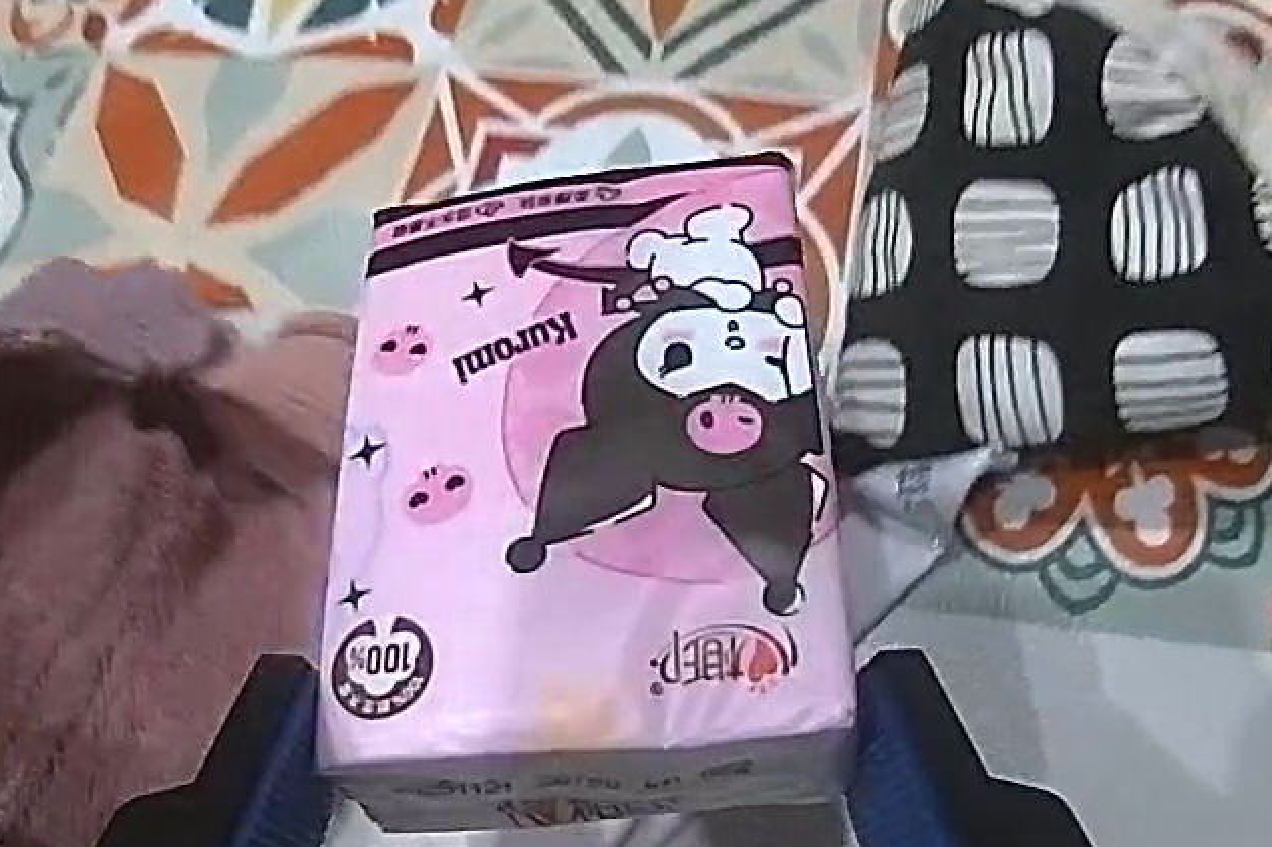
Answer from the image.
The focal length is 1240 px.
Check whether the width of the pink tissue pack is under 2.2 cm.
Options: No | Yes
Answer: No
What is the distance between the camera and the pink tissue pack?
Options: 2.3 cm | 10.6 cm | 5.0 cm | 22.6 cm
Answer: 10.6 cm
